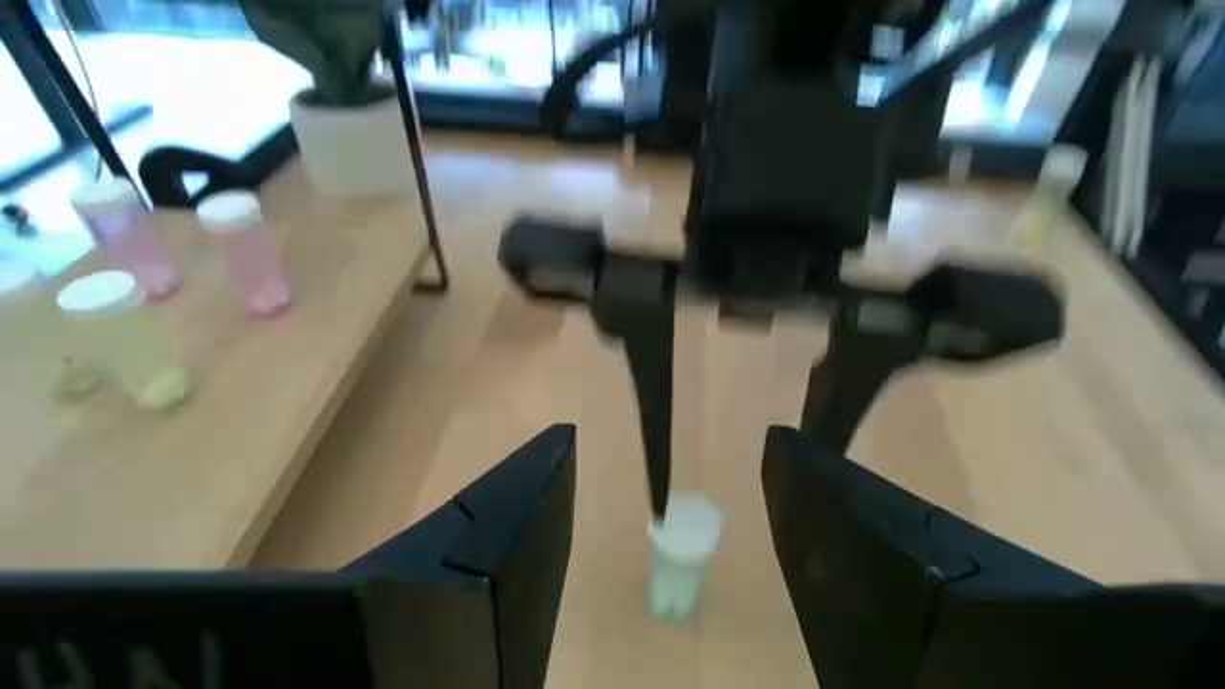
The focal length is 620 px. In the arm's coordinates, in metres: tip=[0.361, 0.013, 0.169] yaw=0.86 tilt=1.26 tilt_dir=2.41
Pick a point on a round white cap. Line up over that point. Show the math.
Round white cap: pixel (108, 194)
Going straight down, the gripper lands: below the image
Gap right in the image ≈ -0.261 m
Gap up in the image ≈ 0.213 m
Image right, in the arm's axes = (cos(yaw), sin(yaw)) = (cos(0.86), sin(0.86)) = (0.652, 0.758)
Image up, in the arm's axes = (-sin(yaw), cos(yaw)) = (-0.758, 0.652)
Move = gap right × image right + gap up × image up = -0.261 × (0.652, 0.758) + 0.213 × (-0.758, 0.652) = (-0.332, -0.059) m
Target = tip + move = (0.361, 0.013) + (-0.332, -0.059) = (0.029, -0.046) m
Distance to move = √((-0.332)² + (-0.059)²) = 0.337 m
Lined up already (within 0.02 m)? 0.337 ≥ 0.02, so no
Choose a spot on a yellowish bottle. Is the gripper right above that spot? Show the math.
Yellowish bottle: pixel (100, 299)
Going straight down, the gripper lands: below the image
Gap right in the image ≈ -0.212 m
Gap up in the image ≈ 0.129 m
Image right, in the arm's axes = (cos(yaw), sin(yaw)) = (cos(0.86), sin(0.86)) = (0.652, 0.758)
Image up, in the arm's axes = (-sin(yaw), cos(yaw)) = (-0.758, 0.652)
Move = gap right × image right + gap up × image up = -0.212 × (0.652, 0.758) + 0.129 × (-0.758, 0.652) = (-0.236, -0.077) m
Target = tip + move = (0.361, 0.013) + (-0.236, -0.077) = (0.125, -0.064) m
Distance to move = √((-0.236)² + (-0.077)²) = 0.248 m
Lined up (within 0.02 m)? 0.248 ≥ 0.02, so no
